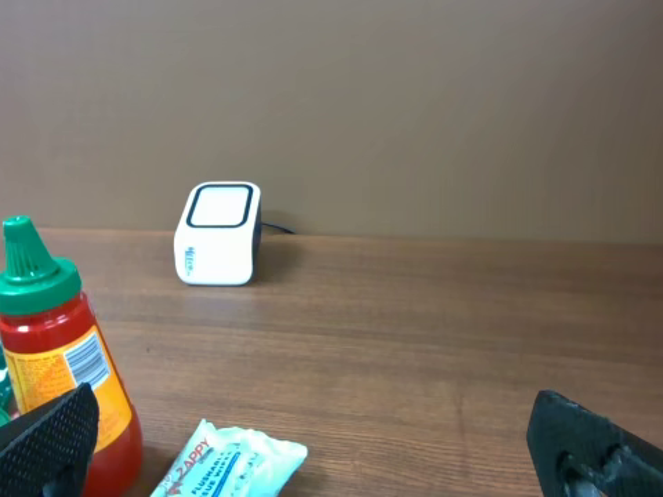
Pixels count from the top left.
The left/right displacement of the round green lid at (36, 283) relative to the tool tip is 5.4 inches left.
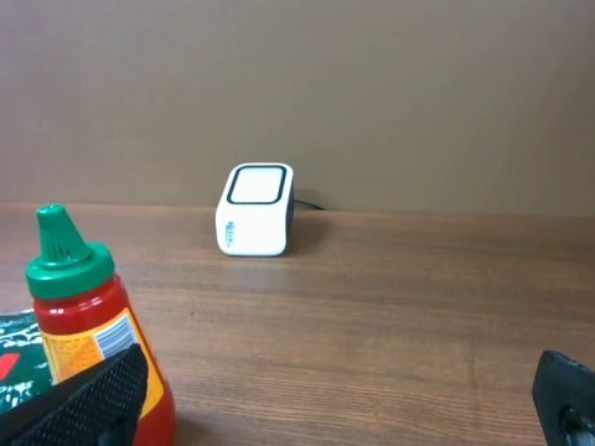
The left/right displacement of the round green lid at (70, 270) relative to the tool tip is 5.5 inches left.
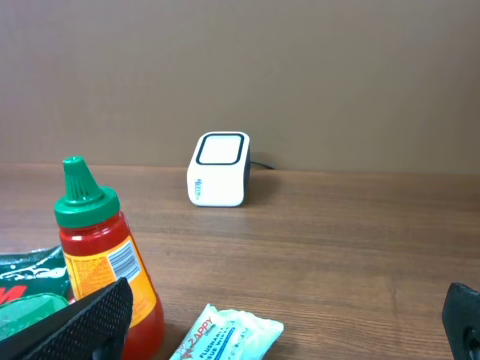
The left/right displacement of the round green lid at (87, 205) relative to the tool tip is 5.4 inches left.
